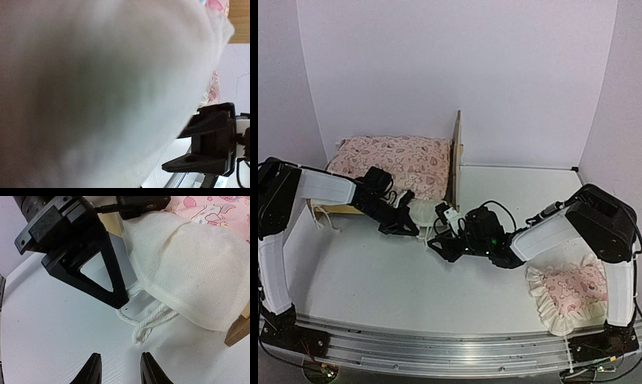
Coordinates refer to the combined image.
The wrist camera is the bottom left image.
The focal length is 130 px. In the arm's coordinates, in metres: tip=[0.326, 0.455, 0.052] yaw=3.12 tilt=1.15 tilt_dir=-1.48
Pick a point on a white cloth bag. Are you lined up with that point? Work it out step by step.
White cloth bag: pixel (187, 270)
Going straight down, the gripper lands at: (134, 366)
Offset right in the image ≈ 0.058 m
Offset up in the image ≈ 0.047 m
Image right, in the arm's axes = (cos(yaw), sin(yaw)) = (cos(3.12), sin(3.12)) = (-1.000, 0.022)
Image up, in the arm's axes = (-sin(yaw), cos(yaw)) = (-0.022, -1.000)
Move = offset right × image right + offset up × image up = 0.058 × (-1.000, 0.022) + 0.047 × (-0.022, -1.000) = (-0.059, -0.046) m
Target = tip + move = (0.326, 0.455) + (-0.059, -0.046) = (0.267, 0.409) m
Distance to move = √((-0.059)² + (-0.046)²) = 0.075 m
Lined up (within 0.02 m)? 0.075 ≥ 0.02, so no
